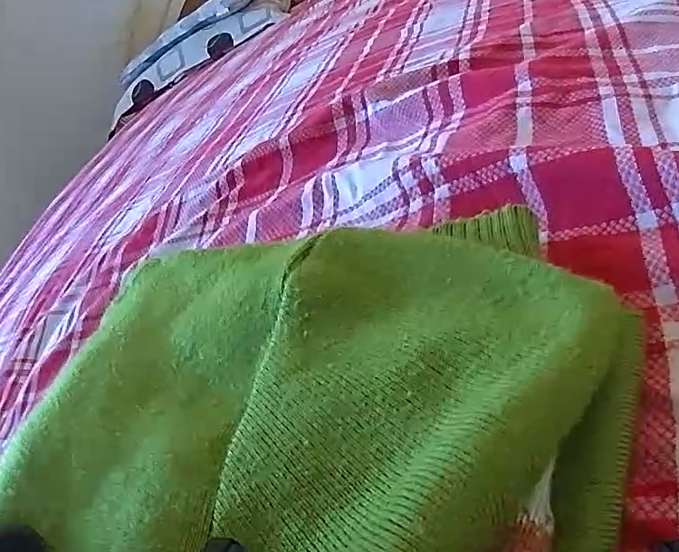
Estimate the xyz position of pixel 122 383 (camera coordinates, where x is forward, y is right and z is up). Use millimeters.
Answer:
(180, -76, -33)

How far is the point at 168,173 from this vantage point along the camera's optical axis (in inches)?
23.44

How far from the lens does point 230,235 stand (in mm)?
340

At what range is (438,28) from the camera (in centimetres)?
48.9

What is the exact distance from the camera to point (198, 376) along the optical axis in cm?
16.5

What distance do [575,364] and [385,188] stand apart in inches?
6.60

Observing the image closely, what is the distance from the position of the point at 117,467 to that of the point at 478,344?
10.8 cm

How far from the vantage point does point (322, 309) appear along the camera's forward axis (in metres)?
0.150

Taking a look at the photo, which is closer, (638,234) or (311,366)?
(311,366)

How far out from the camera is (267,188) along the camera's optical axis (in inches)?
14.44

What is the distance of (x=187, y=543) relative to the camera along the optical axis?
11.6 cm

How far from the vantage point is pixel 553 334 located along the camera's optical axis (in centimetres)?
12.1

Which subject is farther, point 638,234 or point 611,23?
point 611,23

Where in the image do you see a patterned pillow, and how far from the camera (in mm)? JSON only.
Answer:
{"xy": [205, 42], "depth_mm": 1404}

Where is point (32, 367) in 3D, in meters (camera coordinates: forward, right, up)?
(0.423, -0.267, -0.063)

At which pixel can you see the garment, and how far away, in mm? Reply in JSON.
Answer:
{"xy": [350, 459], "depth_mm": 109}

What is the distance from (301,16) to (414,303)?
1120mm

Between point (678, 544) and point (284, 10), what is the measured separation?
1520mm

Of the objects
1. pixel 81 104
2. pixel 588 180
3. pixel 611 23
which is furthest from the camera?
pixel 81 104
